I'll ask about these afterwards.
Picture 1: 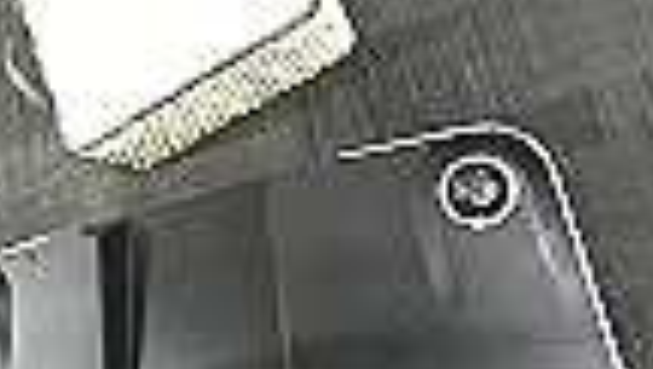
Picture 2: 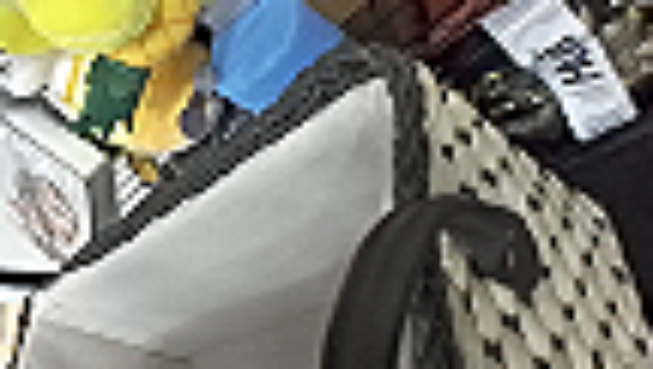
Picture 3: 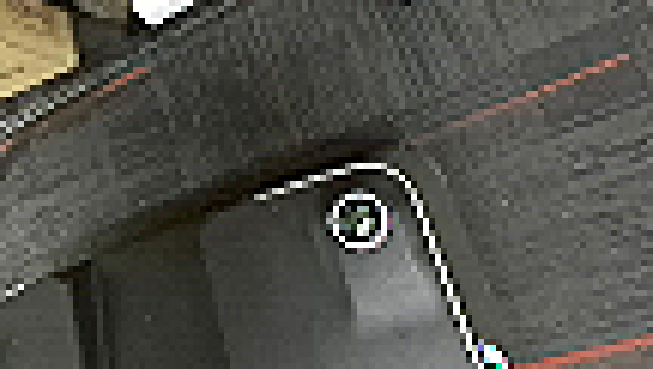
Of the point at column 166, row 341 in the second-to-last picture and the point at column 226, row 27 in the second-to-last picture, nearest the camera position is the point at column 166, row 341 in the second-to-last picture.
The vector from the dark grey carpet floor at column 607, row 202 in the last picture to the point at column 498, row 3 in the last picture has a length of 286 mm.
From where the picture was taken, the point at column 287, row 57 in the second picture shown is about 440 mm away.
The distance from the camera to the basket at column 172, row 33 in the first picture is 620 mm.
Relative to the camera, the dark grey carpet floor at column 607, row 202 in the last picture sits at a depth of 694 mm.
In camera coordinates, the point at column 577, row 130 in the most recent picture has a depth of 702 mm.
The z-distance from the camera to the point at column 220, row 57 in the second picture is 485 mm.
